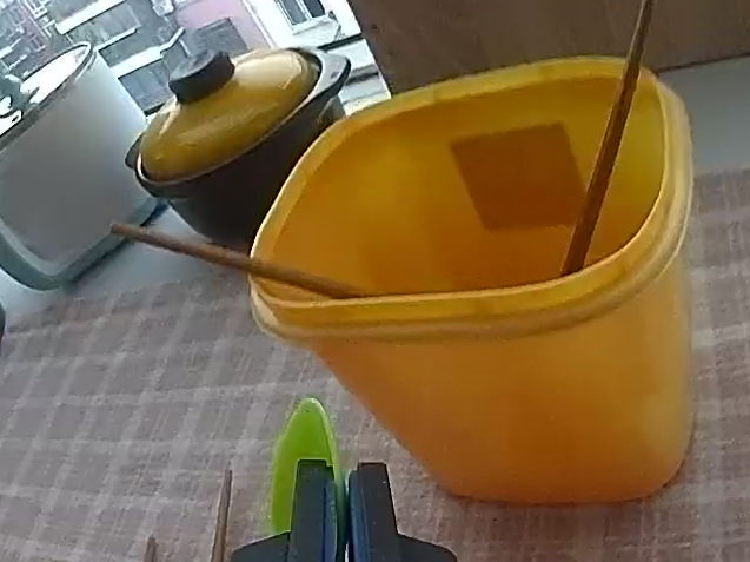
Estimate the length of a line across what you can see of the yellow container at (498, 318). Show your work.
Real size: about 17.2 cm
Edges: (470, 499), (472, 75)
Apparent size = sqrt((472 - 470)^2 + (499 - 75)^2) = 424 px
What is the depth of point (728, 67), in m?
0.42
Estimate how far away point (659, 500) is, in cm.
26.0
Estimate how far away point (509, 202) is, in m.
0.30
